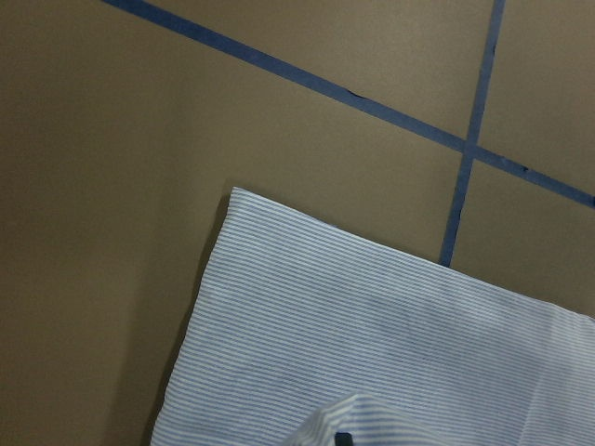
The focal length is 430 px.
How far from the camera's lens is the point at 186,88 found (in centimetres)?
25.4

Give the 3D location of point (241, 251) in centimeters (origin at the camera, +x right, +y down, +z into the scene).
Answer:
(-3.4, 1.5, 25.9)

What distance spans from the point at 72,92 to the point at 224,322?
0.15m

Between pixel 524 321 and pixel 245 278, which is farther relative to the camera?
pixel 524 321

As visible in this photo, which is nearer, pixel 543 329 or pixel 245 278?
pixel 245 278

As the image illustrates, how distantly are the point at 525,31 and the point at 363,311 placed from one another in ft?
0.83

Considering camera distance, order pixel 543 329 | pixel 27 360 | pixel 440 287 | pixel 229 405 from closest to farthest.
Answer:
pixel 27 360 < pixel 229 405 < pixel 440 287 < pixel 543 329

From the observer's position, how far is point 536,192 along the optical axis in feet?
1.08

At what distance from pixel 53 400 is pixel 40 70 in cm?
17.6

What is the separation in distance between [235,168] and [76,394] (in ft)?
0.50

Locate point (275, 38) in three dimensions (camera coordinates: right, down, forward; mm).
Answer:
(-14, -118, 273)

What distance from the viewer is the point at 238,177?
261mm

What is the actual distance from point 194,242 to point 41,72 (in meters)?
0.12

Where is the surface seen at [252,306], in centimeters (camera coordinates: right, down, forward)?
(-2.7, 4.8, 25.9)

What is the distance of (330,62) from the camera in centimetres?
28.3

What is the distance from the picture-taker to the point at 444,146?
307mm

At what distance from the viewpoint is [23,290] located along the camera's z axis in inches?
8.84

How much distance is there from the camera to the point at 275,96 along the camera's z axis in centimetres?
27.1

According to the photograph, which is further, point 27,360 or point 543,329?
point 543,329

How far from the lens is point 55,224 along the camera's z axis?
230mm

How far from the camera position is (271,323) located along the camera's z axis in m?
0.26

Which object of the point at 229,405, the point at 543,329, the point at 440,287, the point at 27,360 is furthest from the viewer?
the point at 543,329

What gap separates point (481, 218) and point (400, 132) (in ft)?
0.29
